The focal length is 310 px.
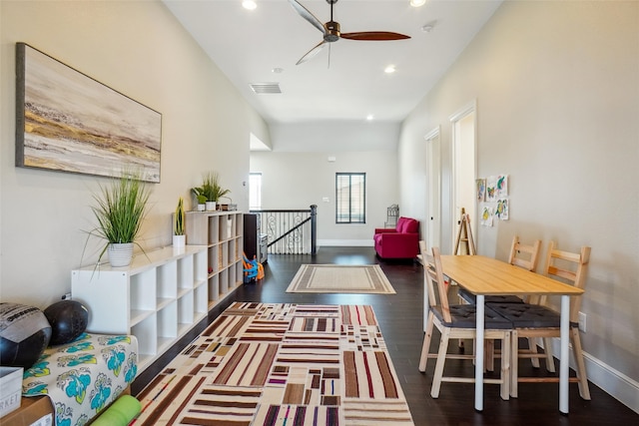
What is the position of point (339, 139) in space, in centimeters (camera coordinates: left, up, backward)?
(-56, 203, -863)

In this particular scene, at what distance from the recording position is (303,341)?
273 cm

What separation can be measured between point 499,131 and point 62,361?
3912mm

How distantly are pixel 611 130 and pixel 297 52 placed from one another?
3469 millimetres

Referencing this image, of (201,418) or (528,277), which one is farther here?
(528,277)

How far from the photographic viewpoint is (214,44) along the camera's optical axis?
3.97 m

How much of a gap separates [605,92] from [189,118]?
382cm

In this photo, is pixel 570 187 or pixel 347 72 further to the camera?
pixel 347 72

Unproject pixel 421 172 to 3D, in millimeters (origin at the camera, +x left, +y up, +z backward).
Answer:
(-2058, 823, -6312)

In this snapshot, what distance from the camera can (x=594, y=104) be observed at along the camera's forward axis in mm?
2088

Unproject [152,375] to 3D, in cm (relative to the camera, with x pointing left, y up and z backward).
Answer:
(117, -114, -220)

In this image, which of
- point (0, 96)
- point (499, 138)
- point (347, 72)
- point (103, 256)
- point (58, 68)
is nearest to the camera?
point (0, 96)

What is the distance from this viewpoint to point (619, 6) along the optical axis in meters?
1.90

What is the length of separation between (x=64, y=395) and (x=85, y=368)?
0.50 feet

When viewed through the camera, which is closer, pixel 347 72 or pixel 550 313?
pixel 550 313

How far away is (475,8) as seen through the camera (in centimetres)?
322

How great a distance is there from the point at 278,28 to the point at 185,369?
3.54 meters

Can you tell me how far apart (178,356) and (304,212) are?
5.85 metres

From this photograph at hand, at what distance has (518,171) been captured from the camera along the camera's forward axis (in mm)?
2951

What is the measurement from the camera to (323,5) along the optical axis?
314cm

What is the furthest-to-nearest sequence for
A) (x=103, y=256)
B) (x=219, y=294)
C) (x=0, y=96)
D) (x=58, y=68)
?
1. (x=219, y=294)
2. (x=103, y=256)
3. (x=58, y=68)
4. (x=0, y=96)

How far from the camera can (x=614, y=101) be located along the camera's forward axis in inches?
76.6

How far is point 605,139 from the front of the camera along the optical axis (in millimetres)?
2006
